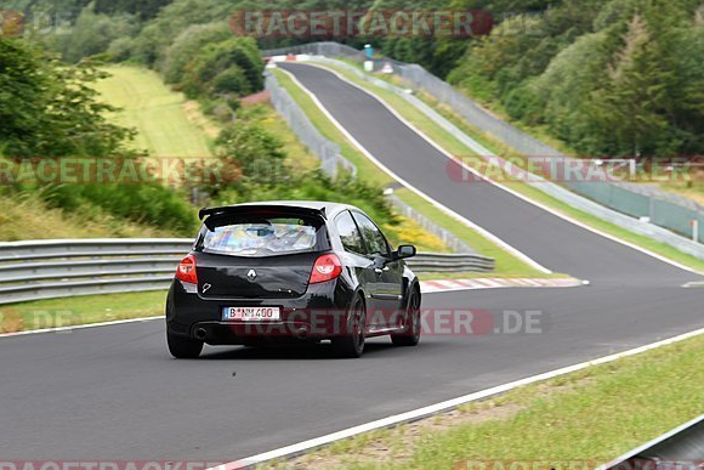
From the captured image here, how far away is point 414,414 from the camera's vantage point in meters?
9.40

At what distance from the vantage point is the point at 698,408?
961cm

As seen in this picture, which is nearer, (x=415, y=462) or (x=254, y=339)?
(x=415, y=462)

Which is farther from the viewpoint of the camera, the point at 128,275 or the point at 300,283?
the point at 128,275

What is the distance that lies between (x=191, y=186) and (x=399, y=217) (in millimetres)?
15143

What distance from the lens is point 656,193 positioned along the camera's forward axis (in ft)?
191

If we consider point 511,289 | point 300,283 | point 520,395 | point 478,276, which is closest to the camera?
point 520,395

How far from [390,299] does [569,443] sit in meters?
6.29

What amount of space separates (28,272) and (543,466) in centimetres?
1417

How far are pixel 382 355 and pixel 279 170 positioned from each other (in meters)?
30.6

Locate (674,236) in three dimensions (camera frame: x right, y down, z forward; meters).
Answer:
(13.23, 0.05, 54.00)

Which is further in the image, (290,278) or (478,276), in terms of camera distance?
(478,276)

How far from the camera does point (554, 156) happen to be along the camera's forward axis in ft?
229

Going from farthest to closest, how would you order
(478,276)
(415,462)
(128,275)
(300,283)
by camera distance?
(478,276) > (128,275) > (300,283) > (415,462)

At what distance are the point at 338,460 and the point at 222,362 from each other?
531 cm

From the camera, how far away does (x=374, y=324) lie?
45.2 feet

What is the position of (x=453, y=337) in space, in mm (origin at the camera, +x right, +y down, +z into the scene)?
(1256, 1263, 16389)

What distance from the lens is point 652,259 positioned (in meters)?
49.7

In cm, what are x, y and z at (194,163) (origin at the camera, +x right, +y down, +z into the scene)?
(-461, -210, 3889)

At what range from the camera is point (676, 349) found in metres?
14.1

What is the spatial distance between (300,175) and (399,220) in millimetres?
4892

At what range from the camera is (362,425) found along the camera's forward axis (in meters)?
8.94

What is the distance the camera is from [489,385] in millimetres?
11295
